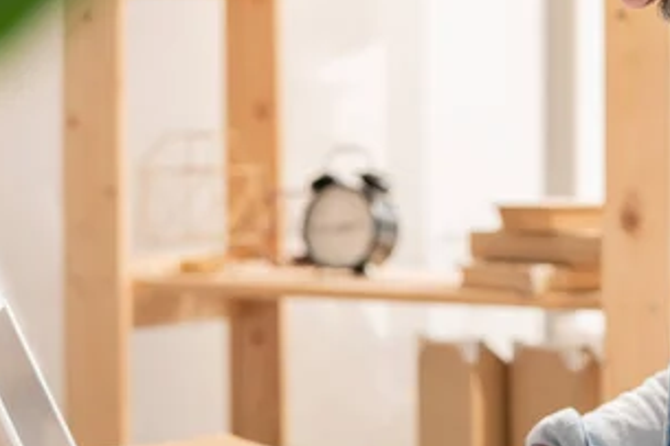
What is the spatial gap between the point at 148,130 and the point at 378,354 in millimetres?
704

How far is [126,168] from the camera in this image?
3119 mm

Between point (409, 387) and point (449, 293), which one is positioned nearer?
point (449, 293)

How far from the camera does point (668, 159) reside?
9.03 feet

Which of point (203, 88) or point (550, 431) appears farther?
point (203, 88)

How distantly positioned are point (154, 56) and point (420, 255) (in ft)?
2.34

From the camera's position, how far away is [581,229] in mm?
2982

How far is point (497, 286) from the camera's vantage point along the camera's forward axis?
2992 millimetres

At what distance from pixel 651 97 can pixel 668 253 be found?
0.24 metres

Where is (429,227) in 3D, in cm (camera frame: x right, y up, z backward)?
(20, -1, -394)

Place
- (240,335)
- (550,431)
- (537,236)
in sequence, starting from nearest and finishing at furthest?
1. (550,431)
2. (537,236)
3. (240,335)

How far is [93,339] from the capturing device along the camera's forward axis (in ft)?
10.3

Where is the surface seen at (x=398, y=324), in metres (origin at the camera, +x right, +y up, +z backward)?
(0.14, -0.22, -3.95)

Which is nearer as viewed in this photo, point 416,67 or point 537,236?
point 537,236

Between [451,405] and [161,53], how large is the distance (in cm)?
106

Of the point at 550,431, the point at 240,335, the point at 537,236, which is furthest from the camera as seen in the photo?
the point at 240,335

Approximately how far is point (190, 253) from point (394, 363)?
725 mm

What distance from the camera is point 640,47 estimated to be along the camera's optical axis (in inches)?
109

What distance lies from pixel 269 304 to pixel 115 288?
1.53 ft

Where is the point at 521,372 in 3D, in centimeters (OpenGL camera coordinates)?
(31, -25, -304)

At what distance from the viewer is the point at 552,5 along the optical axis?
3.84 m

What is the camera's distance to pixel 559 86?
3848mm

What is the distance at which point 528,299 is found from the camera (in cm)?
293
